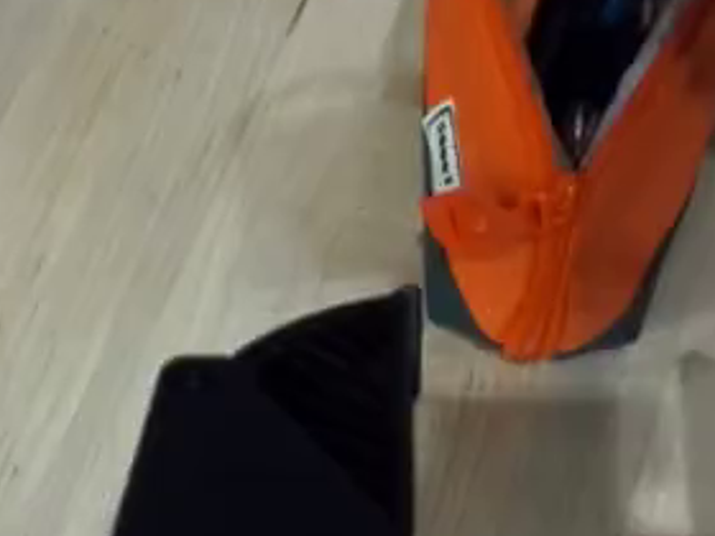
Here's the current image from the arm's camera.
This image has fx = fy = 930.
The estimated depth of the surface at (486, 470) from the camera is 13 inches.
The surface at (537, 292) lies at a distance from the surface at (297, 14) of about 7 inches.
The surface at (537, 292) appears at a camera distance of 11 inches.
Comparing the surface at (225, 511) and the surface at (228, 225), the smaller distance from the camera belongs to the surface at (225, 511).
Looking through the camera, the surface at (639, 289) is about 13 inches away.
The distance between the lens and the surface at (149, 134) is 14 inches.
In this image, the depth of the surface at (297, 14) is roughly 15 inches.
